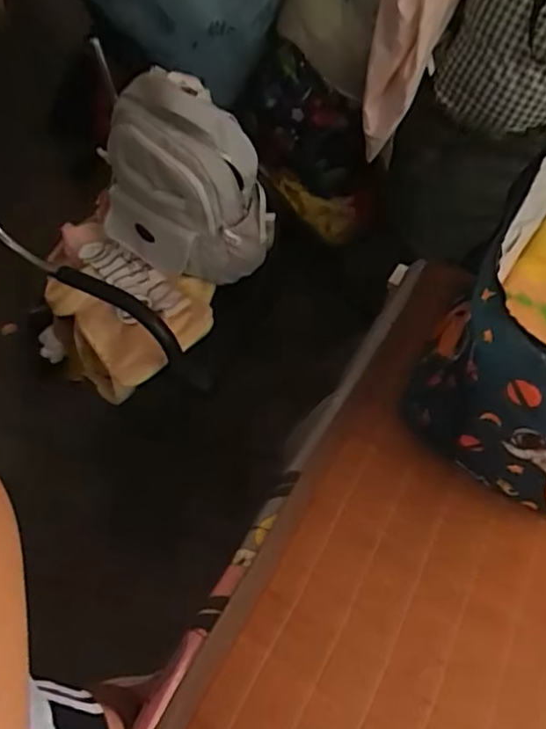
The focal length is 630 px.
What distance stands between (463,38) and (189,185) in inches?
28.81

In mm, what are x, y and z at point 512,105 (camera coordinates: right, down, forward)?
(521, -563, 1385)

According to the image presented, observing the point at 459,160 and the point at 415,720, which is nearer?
the point at 415,720

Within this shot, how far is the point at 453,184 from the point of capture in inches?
66.31

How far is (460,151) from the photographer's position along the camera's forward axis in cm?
157.4

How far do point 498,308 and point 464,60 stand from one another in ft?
2.73

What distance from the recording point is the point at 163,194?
46.97 inches

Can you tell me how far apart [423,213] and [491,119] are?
37.1cm

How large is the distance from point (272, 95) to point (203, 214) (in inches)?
30.85

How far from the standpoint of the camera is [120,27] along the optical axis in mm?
1904

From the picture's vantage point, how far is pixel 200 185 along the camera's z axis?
1155mm

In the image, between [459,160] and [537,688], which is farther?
[459,160]

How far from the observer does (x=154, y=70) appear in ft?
3.71

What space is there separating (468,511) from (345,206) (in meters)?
1.13

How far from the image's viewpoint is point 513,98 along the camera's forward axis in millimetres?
1369

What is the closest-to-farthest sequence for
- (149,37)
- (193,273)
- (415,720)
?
(415,720)
(193,273)
(149,37)

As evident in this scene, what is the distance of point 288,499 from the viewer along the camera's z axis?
97.1 centimetres

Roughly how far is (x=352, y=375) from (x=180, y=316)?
35.9 centimetres

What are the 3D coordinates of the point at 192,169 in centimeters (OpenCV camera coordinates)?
(-14.7, -35.4, 114.1)

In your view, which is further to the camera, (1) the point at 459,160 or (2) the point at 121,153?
(1) the point at 459,160

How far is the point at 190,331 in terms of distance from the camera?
4.081ft

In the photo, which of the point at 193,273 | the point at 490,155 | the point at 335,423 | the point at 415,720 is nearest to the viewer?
the point at 415,720

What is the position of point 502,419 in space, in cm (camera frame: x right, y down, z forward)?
(31.0, 7.5, 85.5)
